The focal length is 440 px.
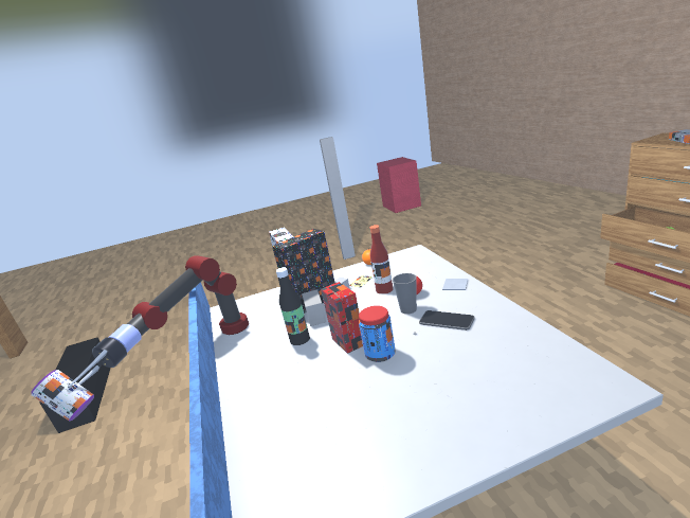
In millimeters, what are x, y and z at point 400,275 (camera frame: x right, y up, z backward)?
(172, -54, -1334)

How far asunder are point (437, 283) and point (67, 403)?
3.554ft

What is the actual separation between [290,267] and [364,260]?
0.398 metres

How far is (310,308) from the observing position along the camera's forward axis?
4.394 feet

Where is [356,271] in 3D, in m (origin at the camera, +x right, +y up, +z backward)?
(0.045, -0.051, -1.678)

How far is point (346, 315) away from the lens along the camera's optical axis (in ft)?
3.781

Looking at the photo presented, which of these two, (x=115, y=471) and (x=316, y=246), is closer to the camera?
(x=316, y=246)

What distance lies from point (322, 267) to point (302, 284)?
9.2 centimetres

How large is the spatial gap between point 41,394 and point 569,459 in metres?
1.671

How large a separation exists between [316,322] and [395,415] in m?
0.486

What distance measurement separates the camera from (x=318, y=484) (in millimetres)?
814

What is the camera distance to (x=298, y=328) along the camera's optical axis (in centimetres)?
125.5

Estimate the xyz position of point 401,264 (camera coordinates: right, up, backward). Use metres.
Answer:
(0.219, -0.023, -1.665)

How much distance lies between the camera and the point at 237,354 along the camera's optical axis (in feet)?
4.237

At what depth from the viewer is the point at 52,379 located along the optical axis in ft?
3.444

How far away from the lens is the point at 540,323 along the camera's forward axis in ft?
3.769

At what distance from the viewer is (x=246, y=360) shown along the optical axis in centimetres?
125.2

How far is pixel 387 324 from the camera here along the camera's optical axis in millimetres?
1093

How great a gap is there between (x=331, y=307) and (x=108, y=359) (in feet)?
1.940
